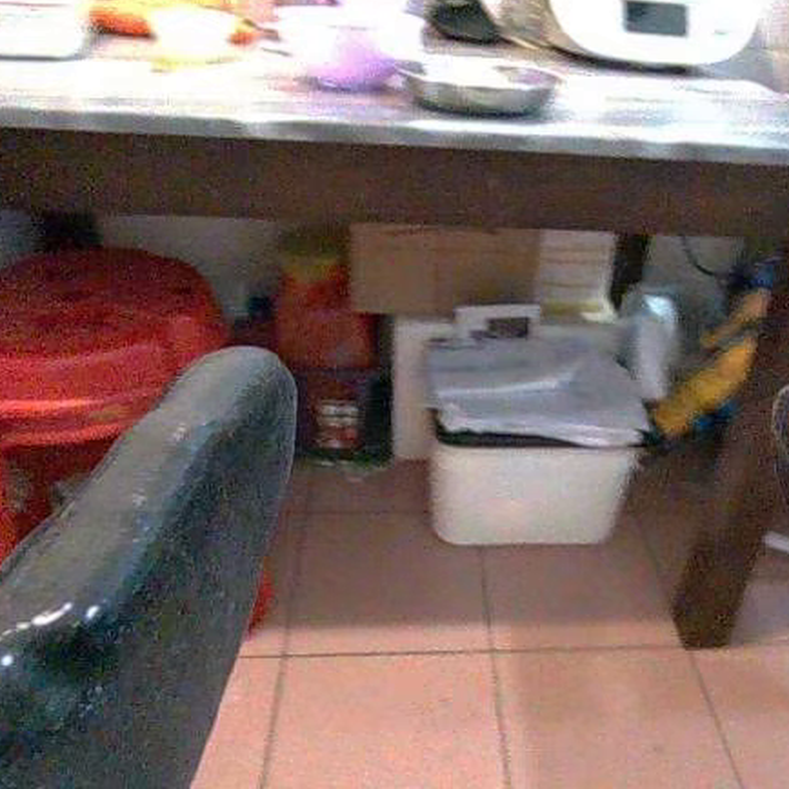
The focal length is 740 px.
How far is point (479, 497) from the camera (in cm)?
112.5
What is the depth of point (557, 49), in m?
1.090
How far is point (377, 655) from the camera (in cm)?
99.9
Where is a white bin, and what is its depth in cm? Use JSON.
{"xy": [491, 493], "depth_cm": 112.2}
